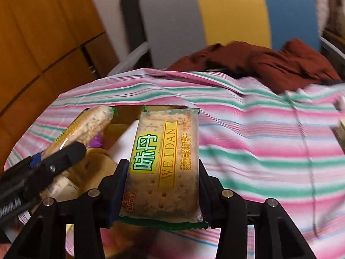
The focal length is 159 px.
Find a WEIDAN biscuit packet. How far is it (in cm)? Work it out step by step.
Location: (165, 162)
Opposite edges: (129, 163), (198, 166)
Span in the image = √((198 − 129)² + (166 − 163)²) = 69 px
Actual span ≈ 4.8 cm
Distance from the camera = focal length × actual span ÷ span in the image = 159 × 4.8 ÷ 69 = 11.1 cm
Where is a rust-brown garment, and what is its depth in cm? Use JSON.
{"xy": [263, 61], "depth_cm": 28.1}
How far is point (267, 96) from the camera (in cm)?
27.0
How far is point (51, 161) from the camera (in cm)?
11.0
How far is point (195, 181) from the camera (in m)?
0.093
